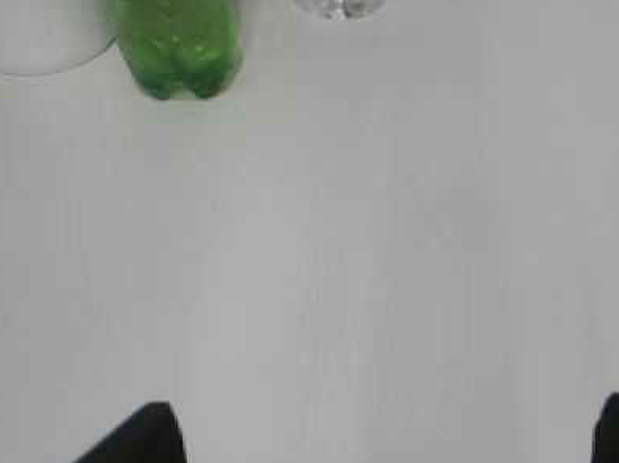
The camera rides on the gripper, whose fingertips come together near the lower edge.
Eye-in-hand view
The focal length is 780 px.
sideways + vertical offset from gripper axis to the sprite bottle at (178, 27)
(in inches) left: 3.7, up: 1.5
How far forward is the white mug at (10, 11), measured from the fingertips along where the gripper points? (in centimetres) 30.0
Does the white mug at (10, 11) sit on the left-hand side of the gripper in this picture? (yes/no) yes
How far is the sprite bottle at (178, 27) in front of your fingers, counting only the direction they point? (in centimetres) 28.8
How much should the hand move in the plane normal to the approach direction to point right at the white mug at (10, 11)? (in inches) left: 6.9, up: 1.7
